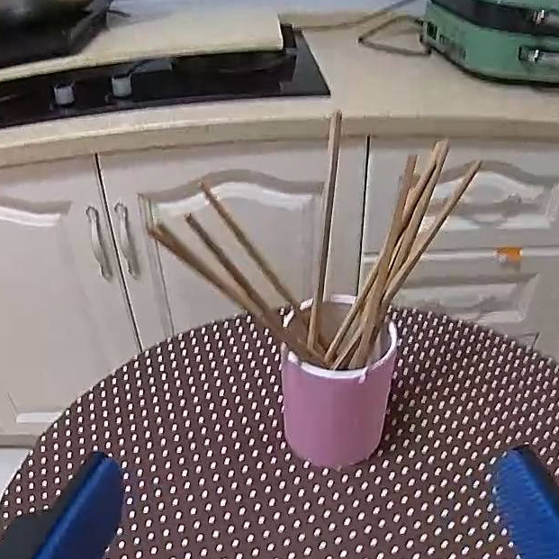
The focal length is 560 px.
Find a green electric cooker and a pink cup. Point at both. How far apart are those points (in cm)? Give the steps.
Green electric cooker: at (498, 22), depth ≈ 82.3 cm
Pink cup: at (333, 411), depth ≈ 38.1 cm
Offset in the image plane ≈ 63.9 cm
Depth offset = 82.3 - 38.1 = 44.2 cm
Total distance = √(offset in the image plane² + depth offset²) = √(63.9² + 44.2²) = 77.7 cm
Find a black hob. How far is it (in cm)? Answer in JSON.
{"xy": [233, 74], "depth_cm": 88.8}
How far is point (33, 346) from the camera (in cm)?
98.7
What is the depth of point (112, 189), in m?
0.796
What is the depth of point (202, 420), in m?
0.461
